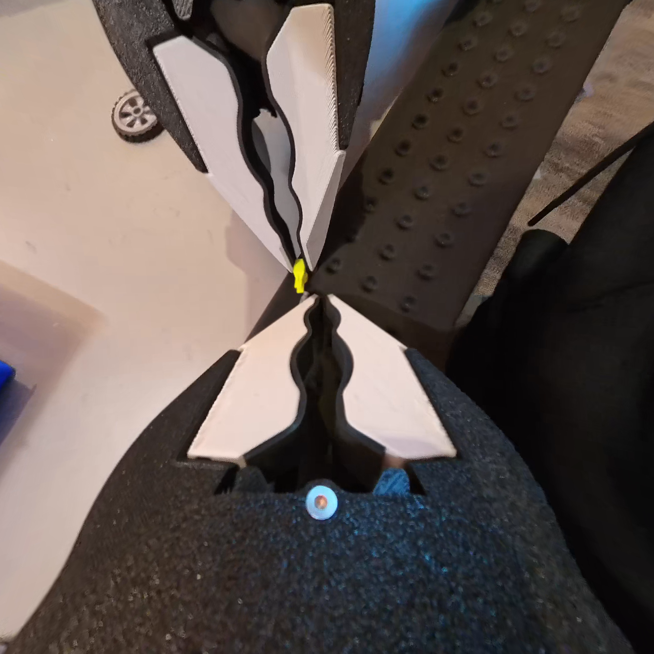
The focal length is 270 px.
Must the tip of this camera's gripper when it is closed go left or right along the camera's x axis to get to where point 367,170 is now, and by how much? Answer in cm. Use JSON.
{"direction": "right", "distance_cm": 2.5}

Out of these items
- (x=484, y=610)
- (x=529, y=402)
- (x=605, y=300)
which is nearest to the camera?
(x=484, y=610)

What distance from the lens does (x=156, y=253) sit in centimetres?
19.7

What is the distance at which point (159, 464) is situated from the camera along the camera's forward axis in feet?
0.201

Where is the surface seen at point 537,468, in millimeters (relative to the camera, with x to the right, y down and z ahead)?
(122, 82, 159)

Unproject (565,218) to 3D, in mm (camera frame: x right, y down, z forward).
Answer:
(860, -393, 990)

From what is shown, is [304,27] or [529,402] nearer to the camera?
[304,27]

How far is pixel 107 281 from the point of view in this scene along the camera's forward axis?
19.6 centimetres

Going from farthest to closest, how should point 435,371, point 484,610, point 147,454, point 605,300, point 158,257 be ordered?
1. point 158,257
2. point 605,300
3. point 435,371
4. point 147,454
5. point 484,610

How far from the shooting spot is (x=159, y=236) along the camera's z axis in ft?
0.653

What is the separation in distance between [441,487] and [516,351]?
17.6 centimetres

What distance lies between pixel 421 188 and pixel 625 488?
0.182 m

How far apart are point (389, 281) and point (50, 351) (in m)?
0.233

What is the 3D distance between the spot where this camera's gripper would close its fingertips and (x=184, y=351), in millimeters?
103

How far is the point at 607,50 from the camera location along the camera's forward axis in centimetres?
108.2

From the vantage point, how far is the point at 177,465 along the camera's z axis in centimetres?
6.1

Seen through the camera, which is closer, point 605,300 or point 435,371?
point 435,371

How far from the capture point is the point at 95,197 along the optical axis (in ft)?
0.692

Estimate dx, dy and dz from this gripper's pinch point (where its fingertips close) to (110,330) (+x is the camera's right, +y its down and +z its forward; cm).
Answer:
(-14.9, 1.8, 3.7)

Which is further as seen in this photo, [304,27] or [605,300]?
[605,300]

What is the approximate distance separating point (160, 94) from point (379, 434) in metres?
0.144

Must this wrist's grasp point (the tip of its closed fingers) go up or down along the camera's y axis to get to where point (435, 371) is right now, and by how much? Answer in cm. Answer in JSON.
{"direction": "down", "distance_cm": 3.0}

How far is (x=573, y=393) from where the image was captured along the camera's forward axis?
150 millimetres

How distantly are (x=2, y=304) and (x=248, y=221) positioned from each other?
21.0 centimetres

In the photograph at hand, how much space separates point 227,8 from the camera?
0.333 feet

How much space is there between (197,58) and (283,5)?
3.8cm

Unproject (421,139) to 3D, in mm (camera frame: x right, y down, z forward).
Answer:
(59, -116, 170)
